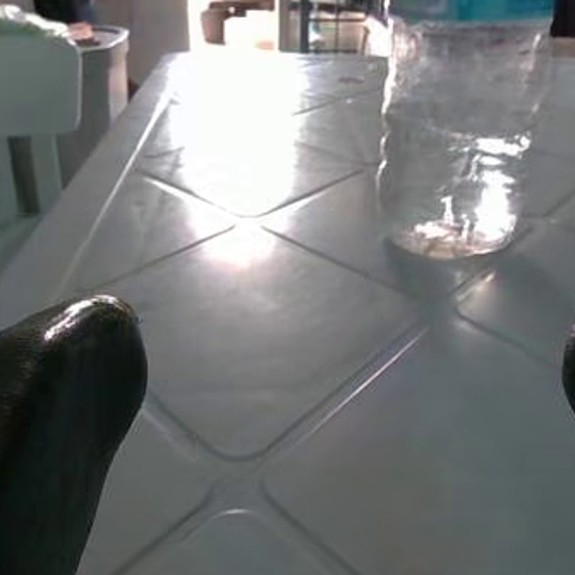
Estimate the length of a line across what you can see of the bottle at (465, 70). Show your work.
True size ≈ 6.4 cm
Edges: (390, 67), (547, 74)
Size in the image = √((547 - 390)² + (74 - 67)²) = 157 px
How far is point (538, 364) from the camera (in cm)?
23.5
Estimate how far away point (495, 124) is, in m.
0.280
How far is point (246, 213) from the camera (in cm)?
34.7
